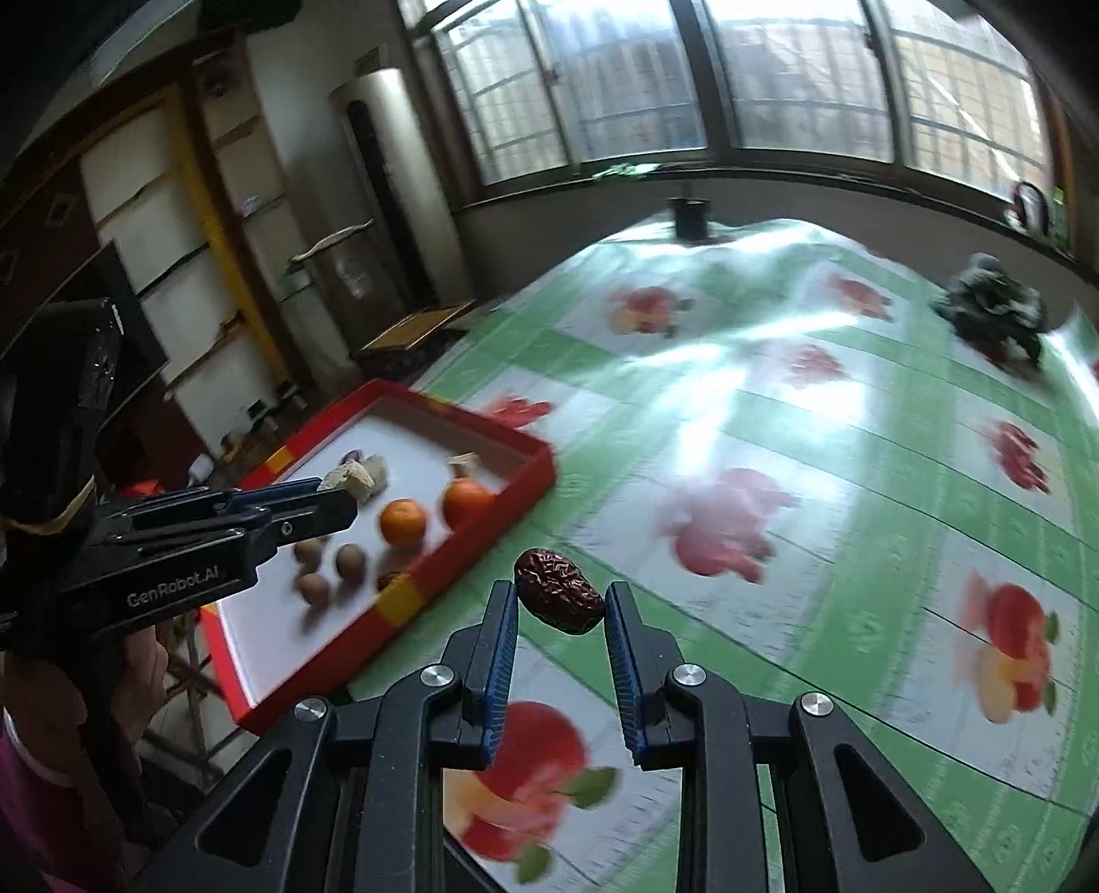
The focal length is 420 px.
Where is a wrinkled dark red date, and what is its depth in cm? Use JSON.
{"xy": [558, 598], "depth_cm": 11.2}
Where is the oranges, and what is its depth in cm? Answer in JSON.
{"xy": [404, 521], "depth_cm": 24.9}
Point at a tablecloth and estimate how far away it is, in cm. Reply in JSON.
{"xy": [825, 439], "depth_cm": 25.6}
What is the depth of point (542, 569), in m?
0.117
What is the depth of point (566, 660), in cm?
19.7
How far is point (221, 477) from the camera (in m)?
1.471
